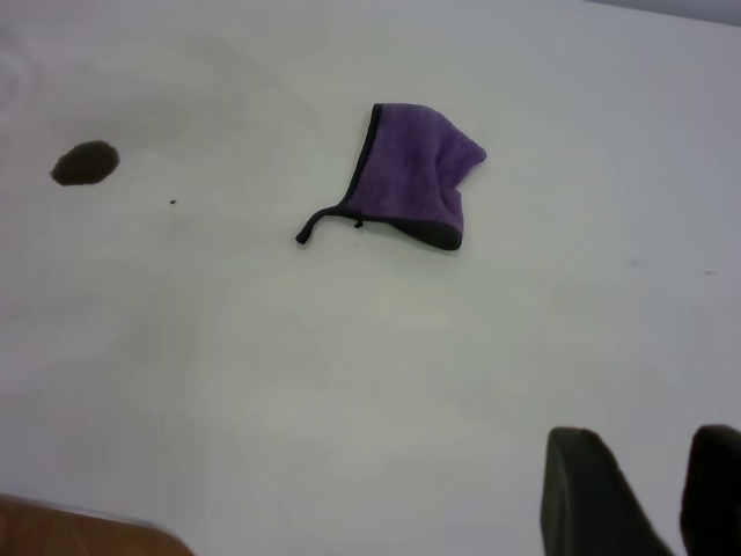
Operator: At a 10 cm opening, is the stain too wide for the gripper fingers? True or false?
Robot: false
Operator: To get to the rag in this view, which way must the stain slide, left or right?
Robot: right
